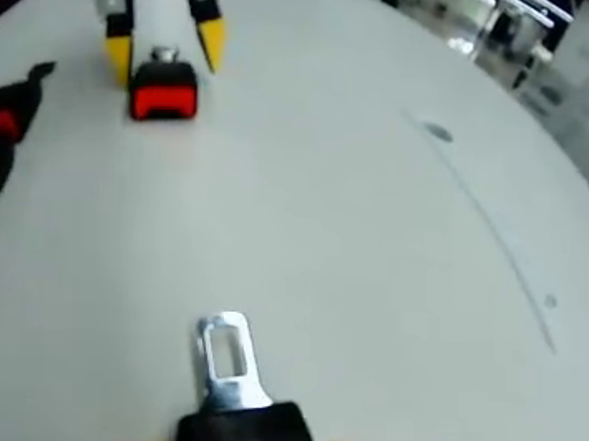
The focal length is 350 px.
Pixel (x=347, y=373) has a depth from the camera of 155 mm.
Pixel (x=4, y=155) is at a depth of 160 mm.
When pixel (x=440, y=279) and pixel (x=256, y=128) are compared by camera distance, the farther is pixel (x=256, y=128).
Measured from the camera, the closer of pixel (x=397, y=75) and pixel (x=462, y=279) is pixel (x=462, y=279).
In camera coordinates, pixel (x=4, y=125) has a depth of 174 mm.
Pixel (x=4, y=125) lies at a distance from pixel (x=462, y=279) of about 334 mm.
